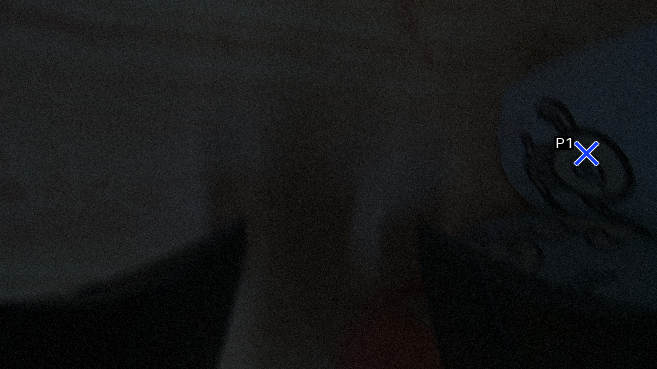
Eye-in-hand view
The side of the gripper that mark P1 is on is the right.
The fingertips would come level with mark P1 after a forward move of 2.6 cm.
